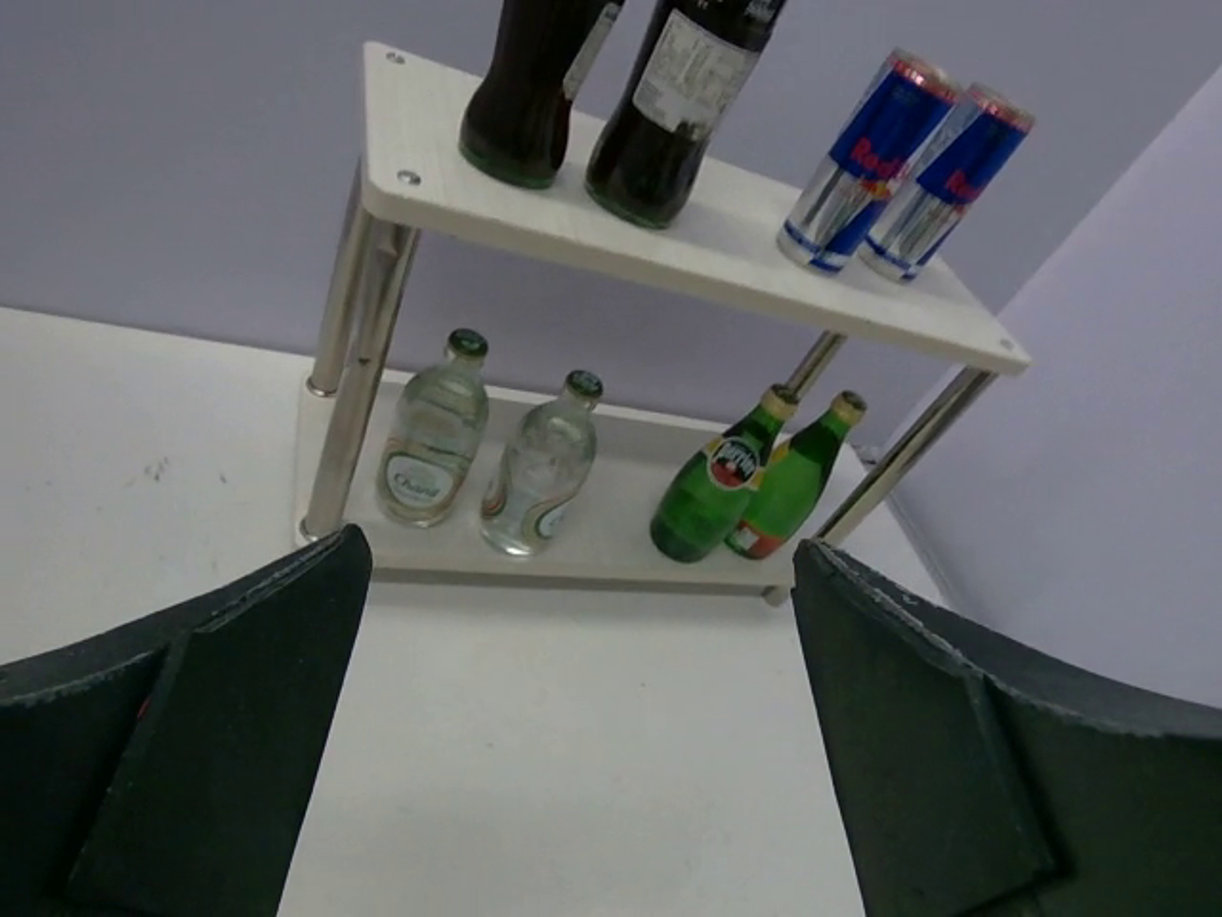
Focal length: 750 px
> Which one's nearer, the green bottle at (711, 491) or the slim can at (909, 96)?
slim can
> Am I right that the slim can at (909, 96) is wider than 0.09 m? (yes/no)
no
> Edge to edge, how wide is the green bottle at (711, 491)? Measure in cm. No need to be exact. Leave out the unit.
5
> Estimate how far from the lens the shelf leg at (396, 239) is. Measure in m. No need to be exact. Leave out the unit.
0.38
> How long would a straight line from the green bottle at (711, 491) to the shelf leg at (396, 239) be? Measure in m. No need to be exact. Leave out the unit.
0.34
